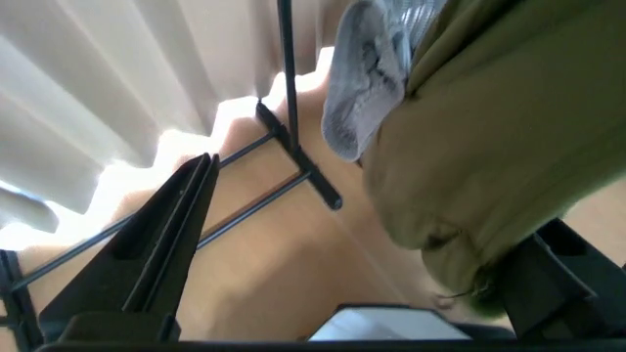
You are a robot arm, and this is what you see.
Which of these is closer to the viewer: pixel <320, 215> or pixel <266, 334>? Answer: Pixel <266, 334>
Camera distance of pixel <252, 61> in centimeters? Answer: 81 cm
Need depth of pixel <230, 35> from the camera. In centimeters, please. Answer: 72 cm
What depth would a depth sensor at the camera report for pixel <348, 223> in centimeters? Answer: 81 cm
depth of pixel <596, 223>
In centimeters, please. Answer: 79 cm
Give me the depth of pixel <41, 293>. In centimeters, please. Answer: 74 cm
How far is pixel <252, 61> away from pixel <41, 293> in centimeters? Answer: 75 cm
